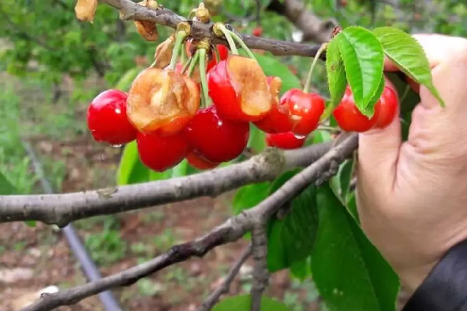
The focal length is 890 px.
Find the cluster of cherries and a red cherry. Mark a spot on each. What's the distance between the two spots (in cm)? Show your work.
Cluster of cherries: pixel (220, 119), depth ~ 32.8 cm
Red cherry: pixel (239, 89), depth ~ 31.1 cm
Difference in the image plane ~ 1.2 cm
Depth difference = 32.8 - 31.1 = 1.7 cm
Total distance = sqrt(difference in the image plane**2 + depth difference**2) = sqrt(1.2**2 + 1.7**2) = 2.1 cm
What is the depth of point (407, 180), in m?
0.392
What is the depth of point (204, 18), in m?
0.315
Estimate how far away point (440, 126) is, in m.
0.383
